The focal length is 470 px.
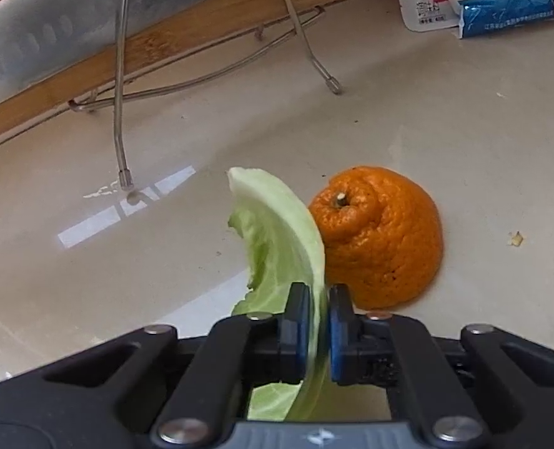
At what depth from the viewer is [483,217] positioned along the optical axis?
0.210 metres

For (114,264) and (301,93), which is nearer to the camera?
(114,264)

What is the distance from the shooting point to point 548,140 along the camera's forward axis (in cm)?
24.0

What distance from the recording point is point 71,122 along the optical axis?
0.308 m

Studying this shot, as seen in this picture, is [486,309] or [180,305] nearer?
[486,309]

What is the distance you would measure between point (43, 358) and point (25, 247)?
0.240ft

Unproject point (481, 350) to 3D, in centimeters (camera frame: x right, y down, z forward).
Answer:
(4.0, 2.6, 8.5)

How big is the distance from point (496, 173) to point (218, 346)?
19.4 cm

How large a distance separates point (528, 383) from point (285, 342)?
0.055 meters

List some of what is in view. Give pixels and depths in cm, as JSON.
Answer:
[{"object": "pale green cabbage leaf", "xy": [279, 239], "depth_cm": 16.6}, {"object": "domed orange peel", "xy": [379, 239], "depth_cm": 18.1}]

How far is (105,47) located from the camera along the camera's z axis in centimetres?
21.7

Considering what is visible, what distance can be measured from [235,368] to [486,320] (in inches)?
5.20

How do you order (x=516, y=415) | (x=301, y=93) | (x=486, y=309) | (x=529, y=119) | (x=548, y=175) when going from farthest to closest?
(x=301, y=93), (x=529, y=119), (x=548, y=175), (x=486, y=309), (x=516, y=415)

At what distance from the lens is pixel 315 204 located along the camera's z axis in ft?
0.640

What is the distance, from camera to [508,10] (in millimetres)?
313

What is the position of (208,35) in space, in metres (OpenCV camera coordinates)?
(-0.040, -0.105, 0.244)

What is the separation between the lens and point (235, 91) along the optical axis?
0.998ft

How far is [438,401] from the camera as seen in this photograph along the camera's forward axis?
0.224ft
